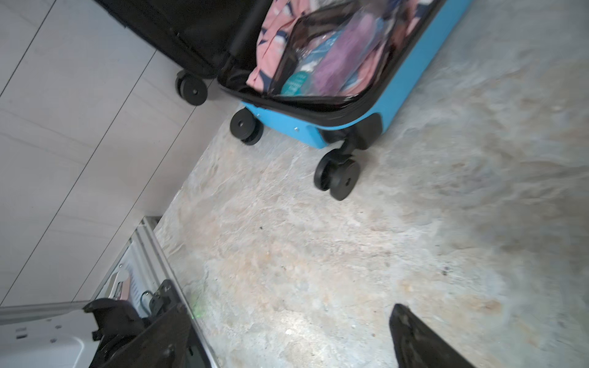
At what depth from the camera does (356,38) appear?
274mm

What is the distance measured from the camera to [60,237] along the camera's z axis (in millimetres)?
487

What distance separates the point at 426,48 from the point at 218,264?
17.62 inches

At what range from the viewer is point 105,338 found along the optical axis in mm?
293

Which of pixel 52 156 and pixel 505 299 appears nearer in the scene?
pixel 505 299

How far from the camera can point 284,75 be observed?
1.138ft

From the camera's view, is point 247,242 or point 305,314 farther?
point 247,242

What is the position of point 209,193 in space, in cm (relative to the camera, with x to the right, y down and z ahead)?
(-17.2, -0.6, 48.1)

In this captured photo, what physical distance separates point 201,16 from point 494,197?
53.9 cm

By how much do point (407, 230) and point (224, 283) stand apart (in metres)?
0.317

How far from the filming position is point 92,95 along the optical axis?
16.12 inches

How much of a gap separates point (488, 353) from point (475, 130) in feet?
0.770

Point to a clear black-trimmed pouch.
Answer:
[325, 63]

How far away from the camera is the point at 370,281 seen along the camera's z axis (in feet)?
0.898

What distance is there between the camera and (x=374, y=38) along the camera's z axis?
0.869 ft

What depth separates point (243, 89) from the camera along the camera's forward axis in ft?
1.278

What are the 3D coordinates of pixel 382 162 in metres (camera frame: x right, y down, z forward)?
(0.147, -0.048, 0.308)

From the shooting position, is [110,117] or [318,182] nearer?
[318,182]
